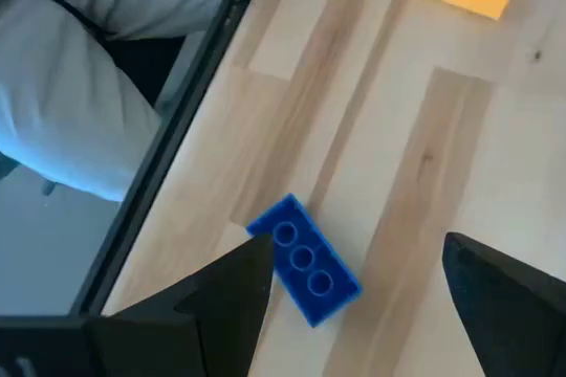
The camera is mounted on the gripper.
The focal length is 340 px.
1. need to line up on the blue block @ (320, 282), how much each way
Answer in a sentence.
The lateral and vertical move bringing the gripper in line with the blue block @ (320, 282) is 0.014 m to the left and 0.047 m down.
